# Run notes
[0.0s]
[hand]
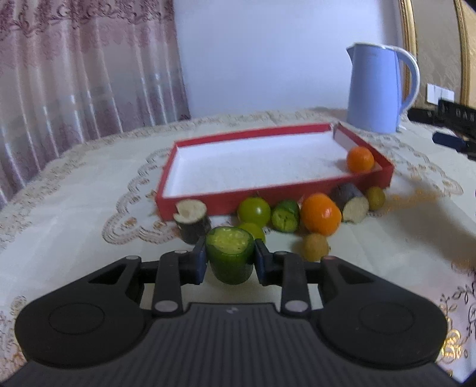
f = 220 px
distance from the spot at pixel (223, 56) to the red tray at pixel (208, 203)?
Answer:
Roughly 112.4 cm in a straight line.
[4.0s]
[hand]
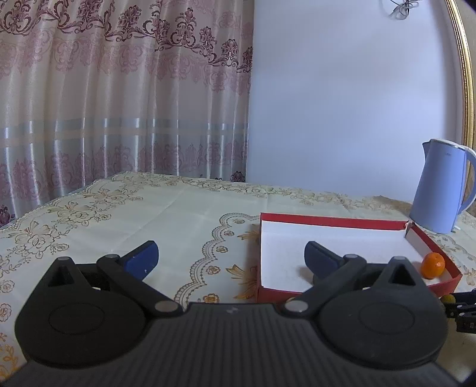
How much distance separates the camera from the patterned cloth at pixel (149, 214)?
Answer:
About 40.8 cm.
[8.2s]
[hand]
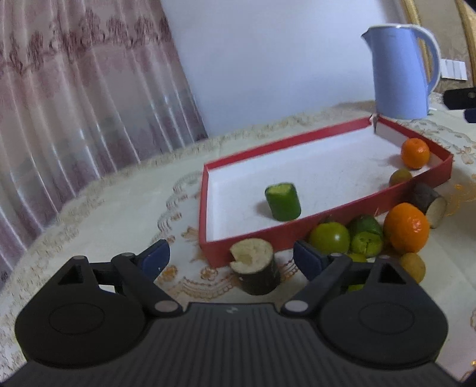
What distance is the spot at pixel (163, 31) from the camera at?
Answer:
Roughly 102.9 cm.
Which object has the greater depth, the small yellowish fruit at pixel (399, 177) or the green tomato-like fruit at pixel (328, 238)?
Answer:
Looks like the small yellowish fruit.
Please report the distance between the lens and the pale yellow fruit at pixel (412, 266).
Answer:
Approximately 11.0 cm.
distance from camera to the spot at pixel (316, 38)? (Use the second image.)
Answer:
The spot at pixel (316, 38) sits about 95.8 cm away.
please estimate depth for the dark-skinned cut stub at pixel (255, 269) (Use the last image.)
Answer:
14.7 cm.
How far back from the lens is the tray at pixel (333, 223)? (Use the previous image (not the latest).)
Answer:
Roughly 36.0 cm from the viewpoint.
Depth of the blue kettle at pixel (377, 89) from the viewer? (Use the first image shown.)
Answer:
About 41.5 cm from the camera.
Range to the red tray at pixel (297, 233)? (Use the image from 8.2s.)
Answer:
It's 18.1 cm away.
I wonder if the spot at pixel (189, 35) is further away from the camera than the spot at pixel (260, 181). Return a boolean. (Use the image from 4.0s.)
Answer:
False
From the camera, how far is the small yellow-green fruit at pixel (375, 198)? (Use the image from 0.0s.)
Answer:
Roughly 22.1 cm.
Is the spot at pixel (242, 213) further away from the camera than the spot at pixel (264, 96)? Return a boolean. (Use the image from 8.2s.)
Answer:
False
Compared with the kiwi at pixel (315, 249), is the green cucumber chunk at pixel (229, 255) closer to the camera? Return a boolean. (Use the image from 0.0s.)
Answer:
True
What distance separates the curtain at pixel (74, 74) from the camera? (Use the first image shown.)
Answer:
Close to 64.5 cm.
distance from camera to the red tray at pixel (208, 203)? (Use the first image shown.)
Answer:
Looks like 24.0 cm.
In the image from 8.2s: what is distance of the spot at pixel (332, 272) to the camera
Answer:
It's 7.9 cm away.
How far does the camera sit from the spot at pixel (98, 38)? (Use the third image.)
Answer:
It's about 66.3 cm away.
